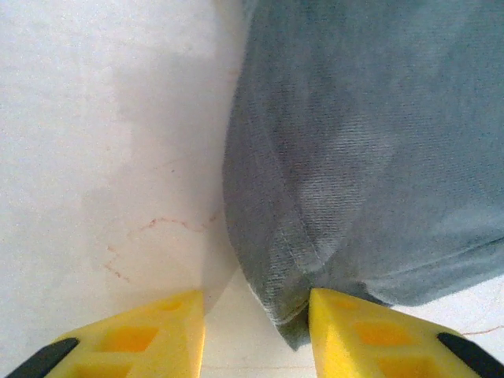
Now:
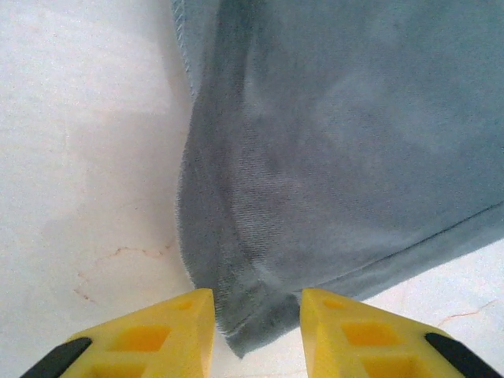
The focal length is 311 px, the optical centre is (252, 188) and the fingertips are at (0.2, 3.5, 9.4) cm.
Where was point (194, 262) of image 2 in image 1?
[244, 239]
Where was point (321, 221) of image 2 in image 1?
[412, 194]
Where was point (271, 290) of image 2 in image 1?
[336, 277]
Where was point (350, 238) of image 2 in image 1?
[449, 216]
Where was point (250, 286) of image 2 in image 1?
[312, 271]
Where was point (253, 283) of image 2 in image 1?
[315, 268]
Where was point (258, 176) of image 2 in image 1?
[331, 130]
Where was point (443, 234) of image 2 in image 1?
out of view
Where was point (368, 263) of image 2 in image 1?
[467, 249]
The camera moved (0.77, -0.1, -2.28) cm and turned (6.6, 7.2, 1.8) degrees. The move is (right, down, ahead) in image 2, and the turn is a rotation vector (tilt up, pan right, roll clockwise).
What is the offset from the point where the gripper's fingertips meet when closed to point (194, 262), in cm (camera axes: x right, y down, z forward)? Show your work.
Same point in image 1: (244, 239)
Lens distortion: small
Without the rotation = (244, 239) rotated by (-6.6, -7.2, -1.8) degrees = (206, 278)
Shift in y = 278 - 262 = 16 px
Pixels from centre = 278 - 188 = 90 px
Depth = (focal length · move down - pixels from centre · move ahead) / shift = (311 · (-0.1) - 90 · (-2.28)) / 16 = (-31.1 - (-205.2)) / 16 = 174.1 / 16 = 10.9 cm
Right of the camera = (x - centre x) · depth / focal length = (194 - 252) · 10.9 / 311 = -2.0 cm
Down from the camera = (y - centre y) · depth / focal length = (262 - 188) · 10.9 / 311 = 2.6 cm
Offset = (right, down, depth) - fingertips = (-2.0, 2.6, 10.9) - (0.2, 3.5, 9.4) = (-2.2, -0.9, 1.5) cm
Is that point where the fingertips would close? no
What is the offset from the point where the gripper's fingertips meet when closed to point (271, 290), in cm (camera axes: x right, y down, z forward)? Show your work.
Same point in image 1: (336, 277)
Lens distortion: small
Without the rotation = (336, 277) rotated by (-6.6, -7.2, -1.8) degrees = (301, 312)
Shift in x = 301 - 271 = 30 px
Pixels from centre = 301 - 252 = 49 px
Depth = (focal length · move right - pixels from centre · move ahead) / shift = (311 · 0.77 - 49 · (-2.28)) / 30 = (239.47 - (-111.72)) / 30 = 351.19 / 30 = 11.7 cm
Right of the camera = (x - centre x) · depth / focal length = (271 - 252) · 11.7 / 311 = 0.7 cm
Down from the camera = (y - centre y) · depth / focal length = (290 - 188) · 11.7 / 311 = 3.8 cm
Offset = (right, down, depth) - fingertips = (0.7, 3.8, 11.7) - (0.2, 3.5, 9.4) = (0.5, 0.3, 2.3) cm
Is that point where the fingertips would close? no
